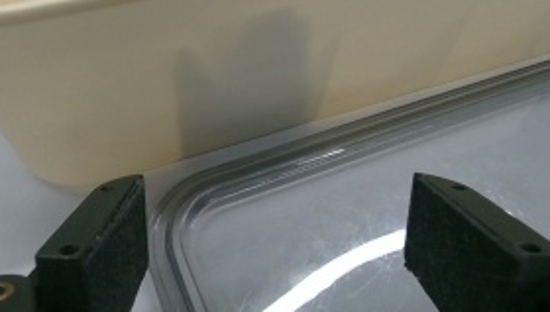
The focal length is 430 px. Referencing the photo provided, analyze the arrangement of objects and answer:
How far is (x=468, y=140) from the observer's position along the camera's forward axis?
185 millimetres

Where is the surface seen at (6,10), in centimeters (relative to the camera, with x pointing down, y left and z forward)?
(-3.2, 6.0, 9.1)

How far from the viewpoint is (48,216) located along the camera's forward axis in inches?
5.59

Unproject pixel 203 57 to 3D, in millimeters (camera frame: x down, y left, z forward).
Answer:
(-29, 21, 125)

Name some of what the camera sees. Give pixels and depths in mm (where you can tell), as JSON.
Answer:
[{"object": "clear shiny tray", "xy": [407, 169]}, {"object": "box wall", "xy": [211, 52], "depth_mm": 124}]

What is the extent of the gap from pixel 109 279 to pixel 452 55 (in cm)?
16.5

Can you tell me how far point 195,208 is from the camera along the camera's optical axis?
150 millimetres

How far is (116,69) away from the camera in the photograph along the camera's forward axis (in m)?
0.11

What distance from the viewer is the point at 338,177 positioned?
0.17 meters

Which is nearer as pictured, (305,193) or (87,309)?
(87,309)

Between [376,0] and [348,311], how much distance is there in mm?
97

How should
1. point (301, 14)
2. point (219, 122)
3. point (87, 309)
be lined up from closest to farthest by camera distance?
point (87, 309)
point (301, 14)
point (219, 122)

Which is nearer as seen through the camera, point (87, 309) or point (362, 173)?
point (87, 309)

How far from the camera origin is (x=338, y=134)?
0.18 metres

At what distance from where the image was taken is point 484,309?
75 millimetres

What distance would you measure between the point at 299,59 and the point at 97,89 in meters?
0.07

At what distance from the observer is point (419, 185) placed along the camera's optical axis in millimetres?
96

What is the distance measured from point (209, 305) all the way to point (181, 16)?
0.277 ft
